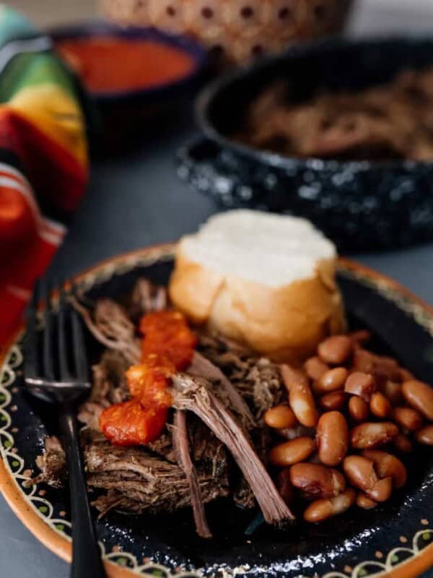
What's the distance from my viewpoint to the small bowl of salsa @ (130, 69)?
Roughly 65.9cm from the viewpoint.
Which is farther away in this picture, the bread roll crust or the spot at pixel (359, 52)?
Probably the spot at pixel (359, 52).
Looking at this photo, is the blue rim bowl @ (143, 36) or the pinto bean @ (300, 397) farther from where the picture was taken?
The blue rim bowl lies farther out.
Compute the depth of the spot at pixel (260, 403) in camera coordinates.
Depth: 40.4cm.
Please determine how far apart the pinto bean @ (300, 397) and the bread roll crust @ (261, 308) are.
They're about 6.0cm apart.
